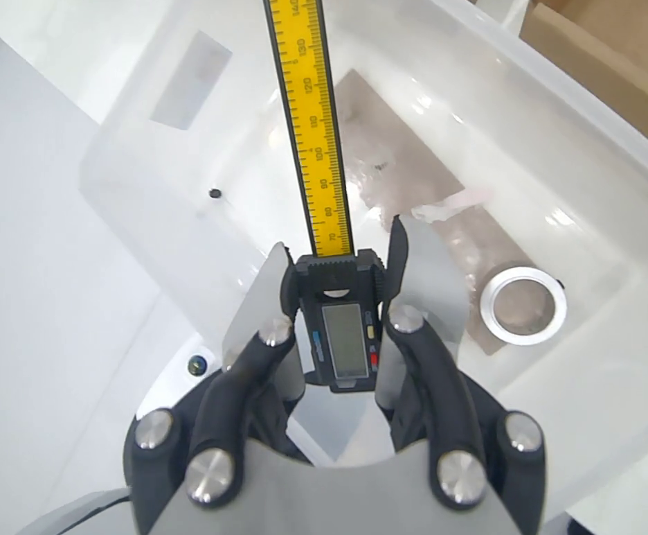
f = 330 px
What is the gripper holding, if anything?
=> A digital caliper
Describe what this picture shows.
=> A robotic gripper holds a digital caliper with a yellow scale over a translucent plastic bin that has a flat brownish piece and a white ring in it.
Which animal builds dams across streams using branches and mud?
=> Beavers build dams across streams using branches and mud.
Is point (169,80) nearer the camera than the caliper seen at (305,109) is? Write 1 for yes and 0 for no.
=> 0
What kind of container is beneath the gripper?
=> A translucent plastic bin
